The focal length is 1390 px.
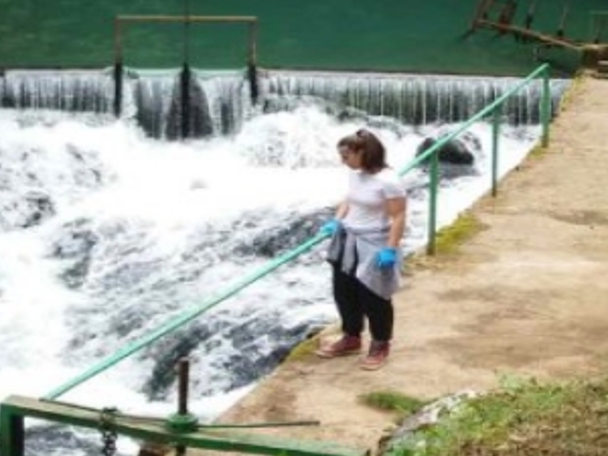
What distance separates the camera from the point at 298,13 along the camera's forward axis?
26946 mm

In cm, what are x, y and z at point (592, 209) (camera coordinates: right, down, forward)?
(249, -15, 1188)

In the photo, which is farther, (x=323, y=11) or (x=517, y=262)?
(x=323, y=11)

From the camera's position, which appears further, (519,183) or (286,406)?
(519,183)

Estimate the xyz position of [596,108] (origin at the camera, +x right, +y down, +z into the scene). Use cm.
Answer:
(333, -135, 1559)

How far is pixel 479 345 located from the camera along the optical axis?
28.9 feet

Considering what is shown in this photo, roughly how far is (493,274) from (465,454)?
16.4ft

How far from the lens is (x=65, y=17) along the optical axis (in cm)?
2563

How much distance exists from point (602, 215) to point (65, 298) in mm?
5879

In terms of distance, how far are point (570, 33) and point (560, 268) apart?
15.0m

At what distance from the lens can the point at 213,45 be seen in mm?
23689

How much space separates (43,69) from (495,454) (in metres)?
15.1

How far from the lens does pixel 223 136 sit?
18.9 m

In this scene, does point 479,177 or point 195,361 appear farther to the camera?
point 479,177

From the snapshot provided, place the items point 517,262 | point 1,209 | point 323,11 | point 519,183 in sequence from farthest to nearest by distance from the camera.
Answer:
point 323,11, point 1,209, point 519,183, point 517,262

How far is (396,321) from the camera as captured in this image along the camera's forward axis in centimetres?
930

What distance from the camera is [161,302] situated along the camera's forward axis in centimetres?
1443

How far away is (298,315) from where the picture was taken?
1334cm

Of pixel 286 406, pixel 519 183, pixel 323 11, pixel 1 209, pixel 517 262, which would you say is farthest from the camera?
pixel 323 11

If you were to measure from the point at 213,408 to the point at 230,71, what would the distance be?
846 centimetres

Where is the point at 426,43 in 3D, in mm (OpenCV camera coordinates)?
(2138, -3223, 24161)

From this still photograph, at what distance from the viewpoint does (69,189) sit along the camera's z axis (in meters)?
17.6

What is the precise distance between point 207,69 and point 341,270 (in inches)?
482
